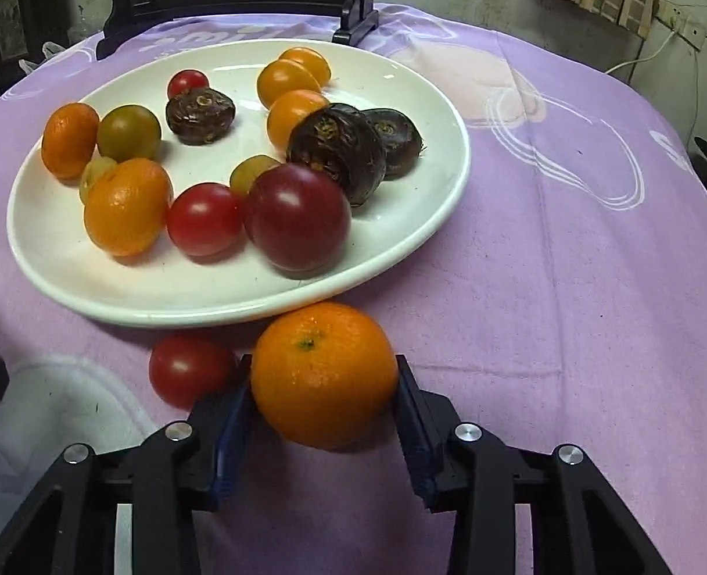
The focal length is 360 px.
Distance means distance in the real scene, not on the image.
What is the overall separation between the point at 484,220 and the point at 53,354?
8.61 inches

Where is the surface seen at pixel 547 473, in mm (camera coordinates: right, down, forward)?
(48, 45, 69)

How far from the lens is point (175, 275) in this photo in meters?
0.134

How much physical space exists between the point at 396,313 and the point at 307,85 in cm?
14.4

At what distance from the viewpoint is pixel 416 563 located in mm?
90

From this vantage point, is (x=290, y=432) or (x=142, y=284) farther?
(x=142, y=284)

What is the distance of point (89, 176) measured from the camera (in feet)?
0.437

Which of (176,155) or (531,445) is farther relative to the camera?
(176,155)

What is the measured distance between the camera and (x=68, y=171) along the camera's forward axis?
0.146 m

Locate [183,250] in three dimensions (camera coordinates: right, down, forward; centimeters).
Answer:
(-6.7, -1.4, 13.0)

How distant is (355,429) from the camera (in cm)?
9.6

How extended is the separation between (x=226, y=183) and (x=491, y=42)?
37.1 cm

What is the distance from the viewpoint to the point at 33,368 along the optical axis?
10.8 cm

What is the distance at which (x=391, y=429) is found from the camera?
117mm

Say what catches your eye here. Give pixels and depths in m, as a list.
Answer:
- red cherry tomato (190,369): 0.100 m
- mandarin (323,372): 0.091 m

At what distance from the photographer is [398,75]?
20.9cm

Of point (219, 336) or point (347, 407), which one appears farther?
point (219, 336)

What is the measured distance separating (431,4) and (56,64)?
887 mm
